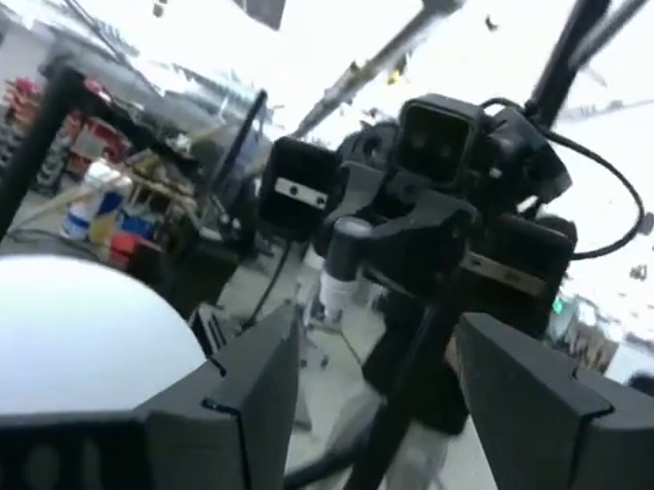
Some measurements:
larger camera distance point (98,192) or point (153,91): point (153,91)
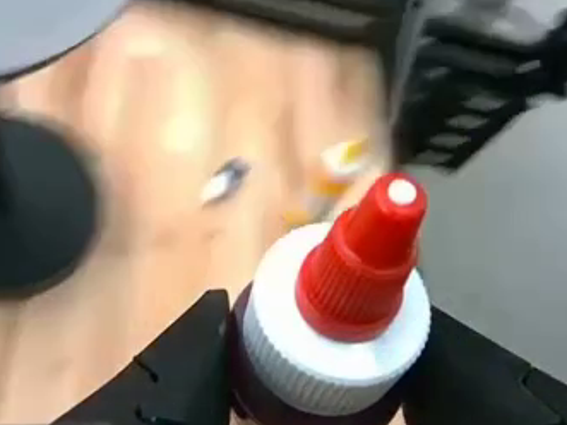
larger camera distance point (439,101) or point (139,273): point (439,101)
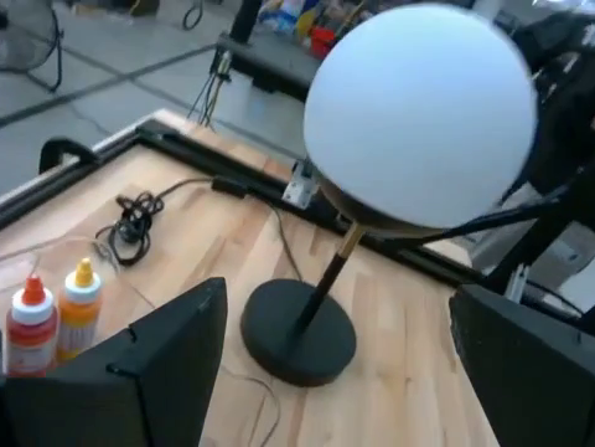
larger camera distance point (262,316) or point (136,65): point (136,65)
